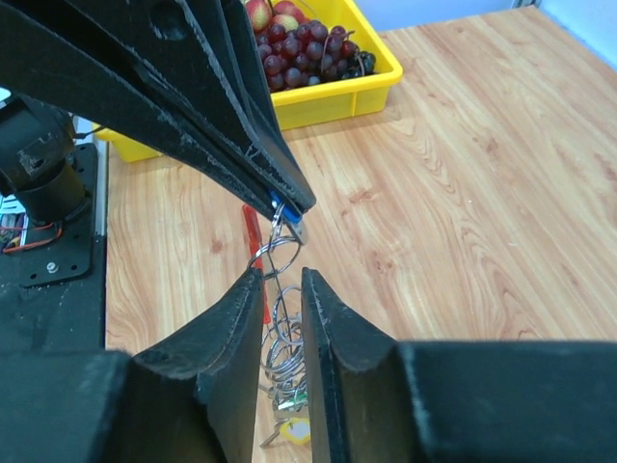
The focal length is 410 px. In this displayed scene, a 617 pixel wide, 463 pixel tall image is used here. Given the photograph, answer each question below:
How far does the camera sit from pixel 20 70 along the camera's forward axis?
83 millimetres

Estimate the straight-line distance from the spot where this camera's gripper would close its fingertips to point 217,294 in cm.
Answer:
26.4

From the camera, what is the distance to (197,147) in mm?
115

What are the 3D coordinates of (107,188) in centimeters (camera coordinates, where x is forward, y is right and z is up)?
(48.1, -24.1, 5.1)

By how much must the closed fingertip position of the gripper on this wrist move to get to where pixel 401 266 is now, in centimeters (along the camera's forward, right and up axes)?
(26.7, 10.6, -1.8)

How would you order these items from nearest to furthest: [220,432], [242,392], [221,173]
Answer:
[220,432]
[242,392]
[221,173]

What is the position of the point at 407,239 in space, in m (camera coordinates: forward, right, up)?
(0.435, 0.102, -0.008)

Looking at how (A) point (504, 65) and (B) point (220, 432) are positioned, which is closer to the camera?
(B) point (220, 432)

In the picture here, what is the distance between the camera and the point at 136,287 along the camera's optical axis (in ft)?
1.317

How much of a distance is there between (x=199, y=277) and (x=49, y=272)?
152 mm

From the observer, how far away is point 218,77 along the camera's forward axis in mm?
103

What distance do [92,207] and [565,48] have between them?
2.302 feet

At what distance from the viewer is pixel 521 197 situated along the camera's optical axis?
1.536 feet

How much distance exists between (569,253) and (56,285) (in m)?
0.514

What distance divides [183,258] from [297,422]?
198mm

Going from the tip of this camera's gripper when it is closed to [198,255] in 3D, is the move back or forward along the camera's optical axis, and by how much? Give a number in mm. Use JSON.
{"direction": "forward", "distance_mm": 275}

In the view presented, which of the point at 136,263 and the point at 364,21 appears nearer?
the point at 136,263

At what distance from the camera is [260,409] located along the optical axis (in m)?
0.336

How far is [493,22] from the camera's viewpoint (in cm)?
68.5

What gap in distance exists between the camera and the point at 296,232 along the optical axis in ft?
0.477

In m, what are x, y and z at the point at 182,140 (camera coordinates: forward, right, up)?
(0.112, -0.035, 0.025)

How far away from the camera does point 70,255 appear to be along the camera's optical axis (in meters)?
0.413

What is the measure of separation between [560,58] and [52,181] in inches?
27.43

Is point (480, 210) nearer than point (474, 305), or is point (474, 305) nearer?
point (474, 305)

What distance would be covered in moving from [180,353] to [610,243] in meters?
0.486

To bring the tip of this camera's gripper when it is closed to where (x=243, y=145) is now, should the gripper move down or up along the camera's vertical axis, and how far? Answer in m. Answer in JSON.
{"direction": "up", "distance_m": 0.042}

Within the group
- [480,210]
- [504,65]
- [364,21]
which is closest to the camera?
[480,210]
